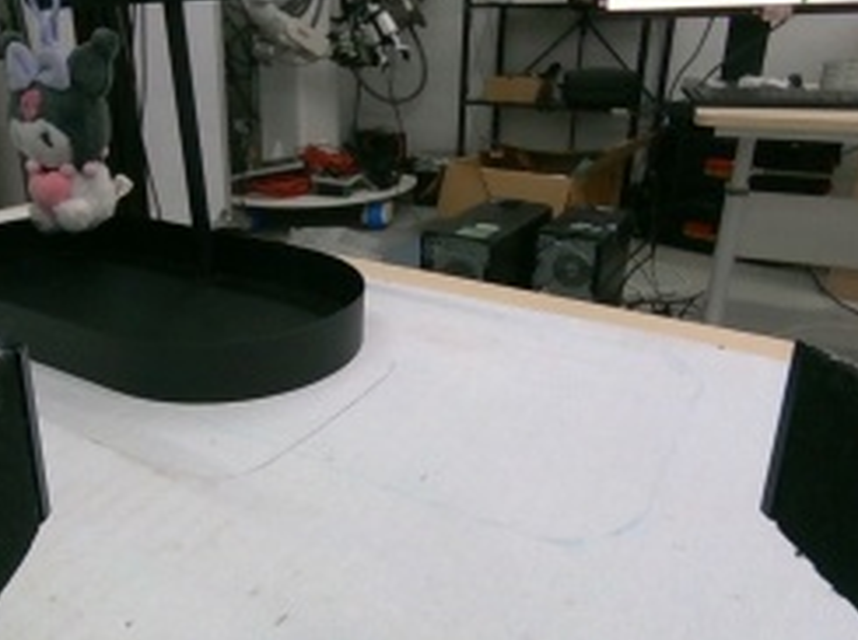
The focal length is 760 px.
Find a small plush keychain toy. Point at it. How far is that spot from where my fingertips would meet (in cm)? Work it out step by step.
Where the fingertips would meet: at (383, 385), depth ≈ 11.2 cm
Small plush keychain toy: at (57, 82), depth ≈ 46.5 cm
Forward = object depth − fingertip depth = 46.5 − 11.2 = 35.3 cm
Right of the fingertips ≈ -17.1 cm
Down from the fingertips ≈ -16.5 cm
Straight-line distance = √(forward² + right² + down²) = √(35.3² + (-17.1)² + (-16.5)²) = 42.6 cm
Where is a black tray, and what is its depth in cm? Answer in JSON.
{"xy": [246, 316], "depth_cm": 44.0}
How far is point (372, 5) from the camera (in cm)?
294.3
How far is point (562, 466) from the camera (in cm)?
29.2
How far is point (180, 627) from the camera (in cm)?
21.9
